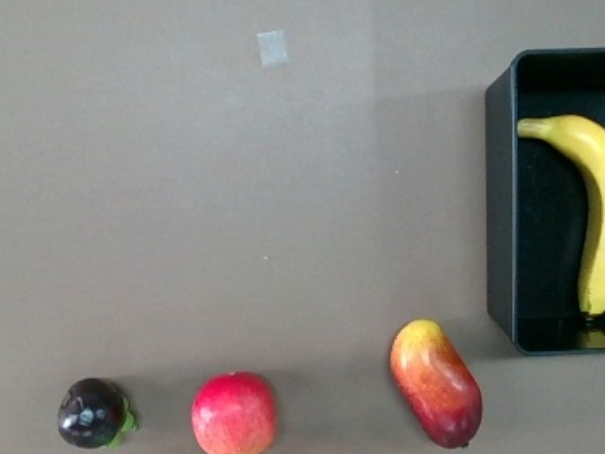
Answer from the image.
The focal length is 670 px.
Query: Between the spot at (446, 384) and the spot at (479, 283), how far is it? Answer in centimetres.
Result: 10.7 cm.
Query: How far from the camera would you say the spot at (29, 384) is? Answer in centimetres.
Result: 62.4 cm.
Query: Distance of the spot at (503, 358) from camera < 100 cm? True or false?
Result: True.
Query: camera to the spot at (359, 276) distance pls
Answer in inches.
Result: 24.8 in.
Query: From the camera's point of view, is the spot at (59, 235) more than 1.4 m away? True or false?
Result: False.
